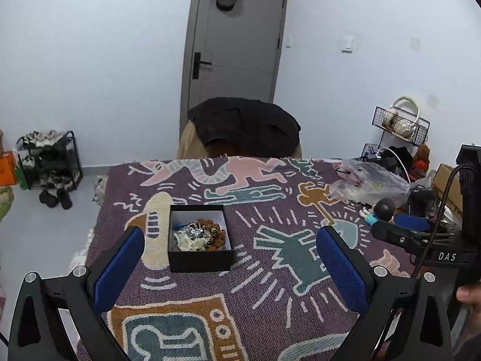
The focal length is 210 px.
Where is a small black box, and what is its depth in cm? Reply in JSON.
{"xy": [199, 257], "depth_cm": 29.5}
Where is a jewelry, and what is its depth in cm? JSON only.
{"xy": [201, 234], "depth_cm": 35.3}
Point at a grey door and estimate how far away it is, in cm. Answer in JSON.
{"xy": [234, 44], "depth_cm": 157.6}
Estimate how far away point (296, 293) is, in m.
0.288
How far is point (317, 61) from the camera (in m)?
1.283
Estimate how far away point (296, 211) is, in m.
0.495
